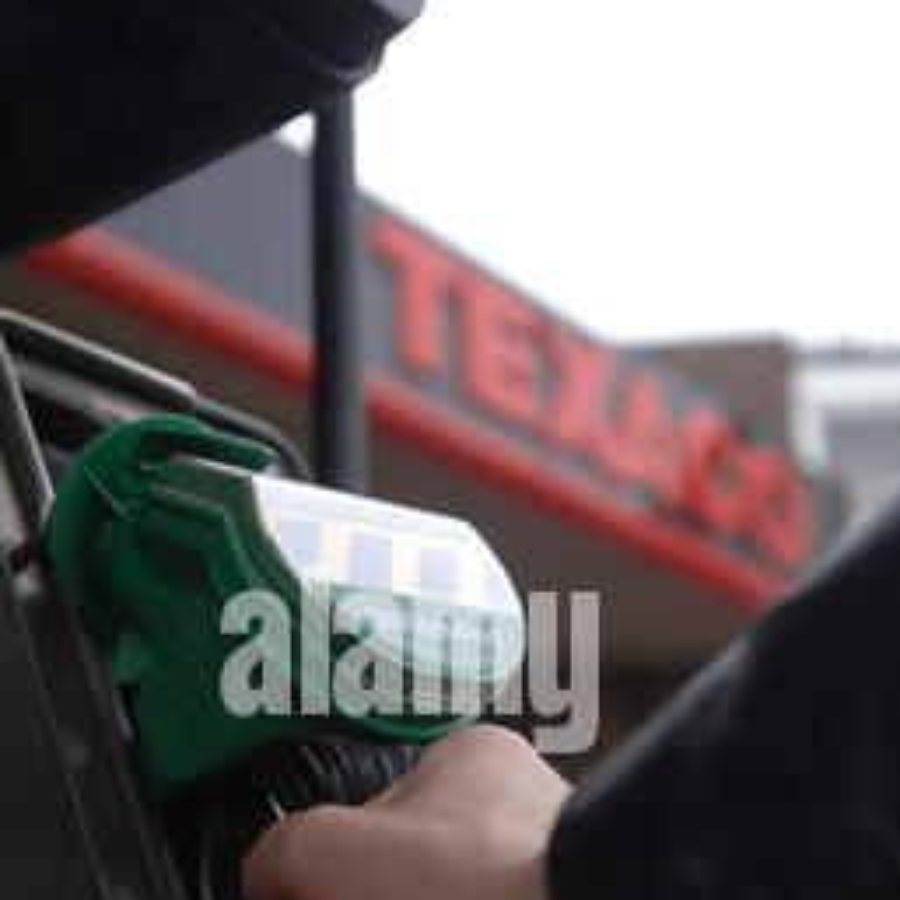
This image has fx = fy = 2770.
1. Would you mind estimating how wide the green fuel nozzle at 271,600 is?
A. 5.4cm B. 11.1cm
B
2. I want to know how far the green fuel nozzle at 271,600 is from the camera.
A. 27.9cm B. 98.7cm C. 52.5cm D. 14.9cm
B
